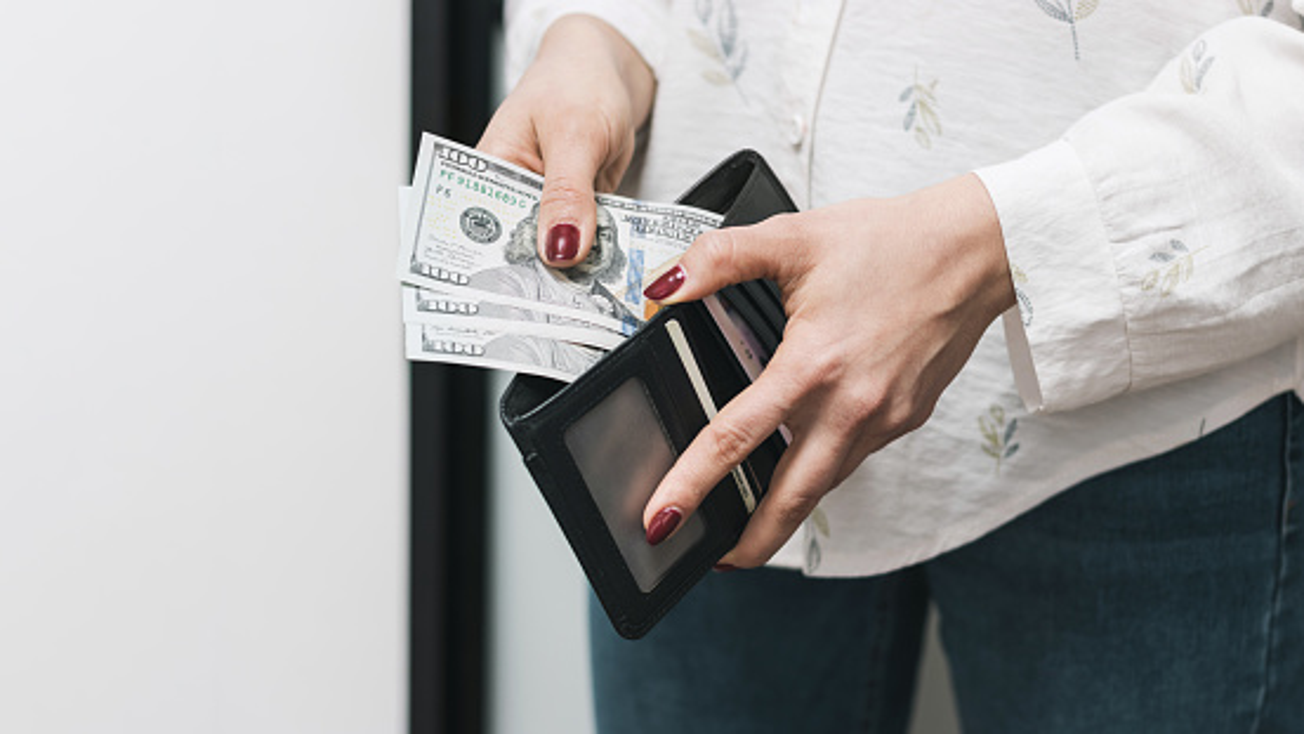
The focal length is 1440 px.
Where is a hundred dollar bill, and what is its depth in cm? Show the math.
Location: (505, 241)
Opposite edges: (406, 215), (668, 267)
Span in the image = sqrt((668 - 406)^2 + (267 - 215)^2) = 267 px
Real span: about 11.6 cm
Distance from the camera = focal length * real span / span in the image = 1440 * 11.6 / 267 = 62.6 cm
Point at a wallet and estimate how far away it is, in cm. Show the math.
Location: (656, 421)
Opposite edges: (595, 591), (760, 156)
Span in the image = sqrt((760 - 595)^2 + (591 - 156)^2) = 465 px
Real span: about 19.1 cm
Distance from the camera = focal length * real span / span in the image = 1440 * 19.1 / 465 = 59.1 cm
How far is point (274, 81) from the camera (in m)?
0.854
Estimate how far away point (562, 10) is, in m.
0.767
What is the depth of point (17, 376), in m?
0.667
